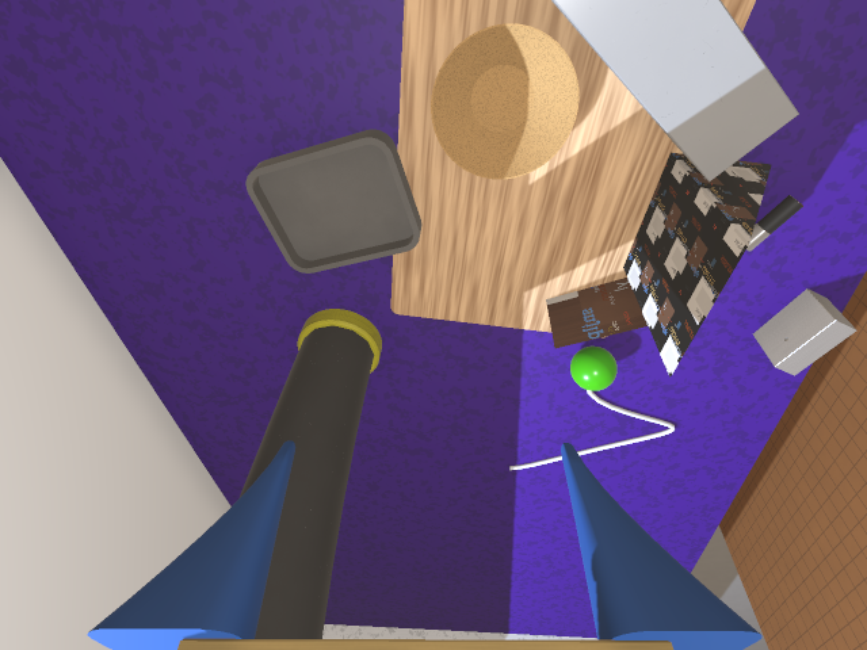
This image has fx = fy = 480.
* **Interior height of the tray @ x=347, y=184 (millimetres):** 14 mm
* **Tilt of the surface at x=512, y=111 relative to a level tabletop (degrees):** 0 degrees
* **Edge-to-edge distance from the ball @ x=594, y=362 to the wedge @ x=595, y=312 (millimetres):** 16 mm
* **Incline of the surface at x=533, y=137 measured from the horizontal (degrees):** 39 degrees
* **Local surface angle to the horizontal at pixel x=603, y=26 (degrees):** 0 degrees
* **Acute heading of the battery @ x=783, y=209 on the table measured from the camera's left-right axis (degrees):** 61 degrees
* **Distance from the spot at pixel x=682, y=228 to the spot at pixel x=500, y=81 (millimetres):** 170 mm
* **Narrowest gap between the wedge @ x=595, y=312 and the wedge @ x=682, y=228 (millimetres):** 5 mm
